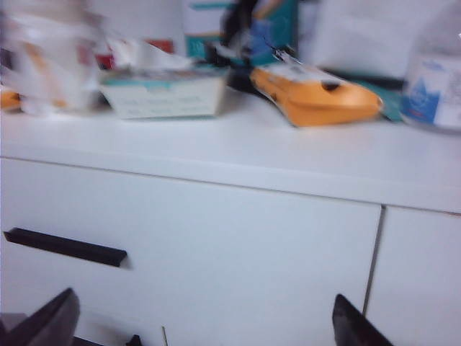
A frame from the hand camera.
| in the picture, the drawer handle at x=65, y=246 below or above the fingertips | above |
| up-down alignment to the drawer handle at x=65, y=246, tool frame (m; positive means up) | -0.156 |
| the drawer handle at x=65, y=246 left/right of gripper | left |
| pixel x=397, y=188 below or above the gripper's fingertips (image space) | above |
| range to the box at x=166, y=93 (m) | 0.333 |
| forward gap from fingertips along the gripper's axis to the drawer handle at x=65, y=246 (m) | 0.178 |
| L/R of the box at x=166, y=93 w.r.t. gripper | left |
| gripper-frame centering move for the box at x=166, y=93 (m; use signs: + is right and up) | (-0.066, -0.024) |
